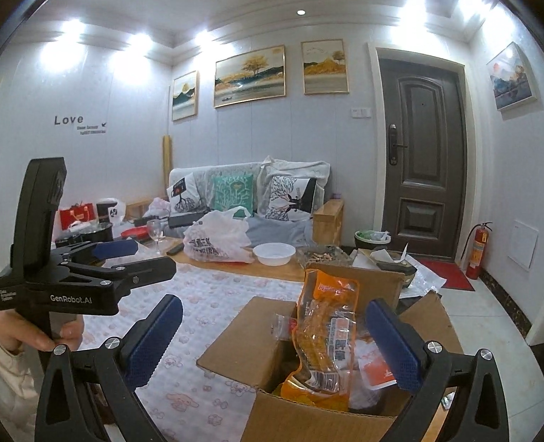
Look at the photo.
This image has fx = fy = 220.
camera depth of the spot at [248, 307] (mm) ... 291
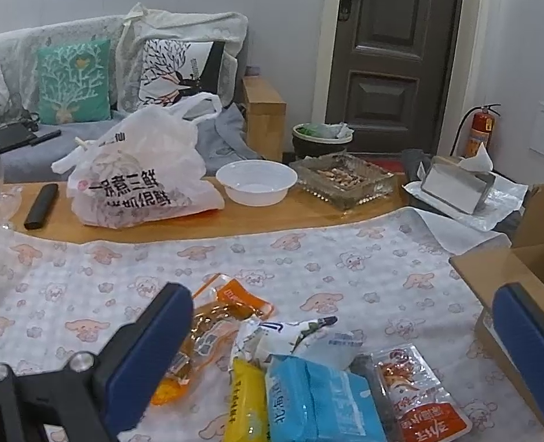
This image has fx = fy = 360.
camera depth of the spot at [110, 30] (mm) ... 1389
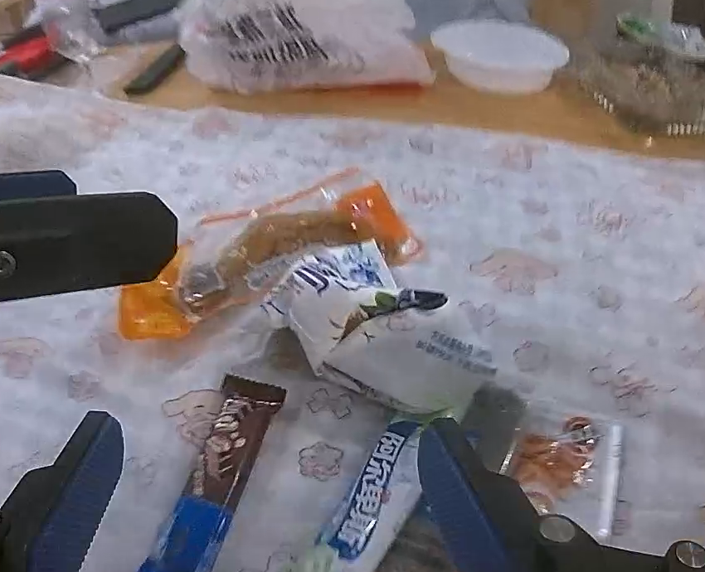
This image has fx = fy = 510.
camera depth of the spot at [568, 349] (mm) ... 251
